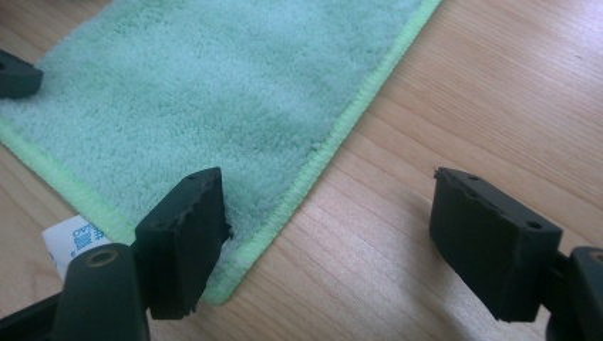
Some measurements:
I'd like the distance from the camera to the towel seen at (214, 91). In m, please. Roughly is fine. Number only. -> 0.12
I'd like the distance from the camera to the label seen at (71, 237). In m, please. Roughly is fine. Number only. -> 0.10
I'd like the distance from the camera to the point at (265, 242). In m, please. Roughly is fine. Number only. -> 0.10
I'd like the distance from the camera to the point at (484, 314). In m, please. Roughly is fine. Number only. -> 0.09
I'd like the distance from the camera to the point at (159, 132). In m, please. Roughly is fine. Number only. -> 0.11
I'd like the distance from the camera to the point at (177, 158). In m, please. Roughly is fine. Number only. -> 0.10
